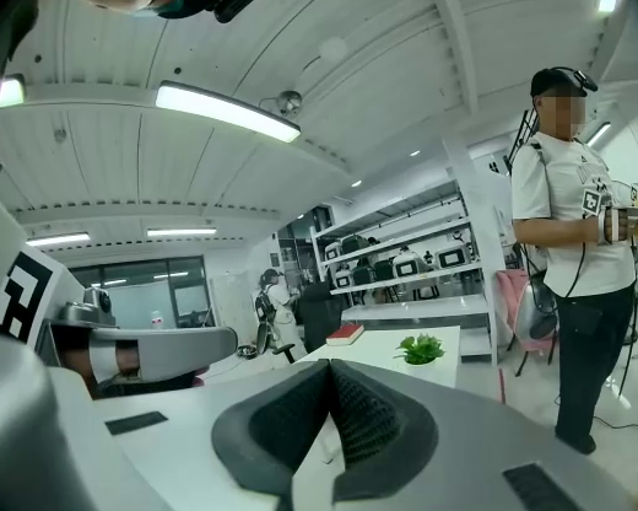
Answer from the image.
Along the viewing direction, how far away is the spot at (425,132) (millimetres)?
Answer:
2033
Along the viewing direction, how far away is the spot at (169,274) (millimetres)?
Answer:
4018
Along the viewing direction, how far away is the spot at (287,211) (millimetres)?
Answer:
3976
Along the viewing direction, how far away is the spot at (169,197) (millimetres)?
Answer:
2404
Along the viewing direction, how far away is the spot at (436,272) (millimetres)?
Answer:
1597
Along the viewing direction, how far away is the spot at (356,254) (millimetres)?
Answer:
2231
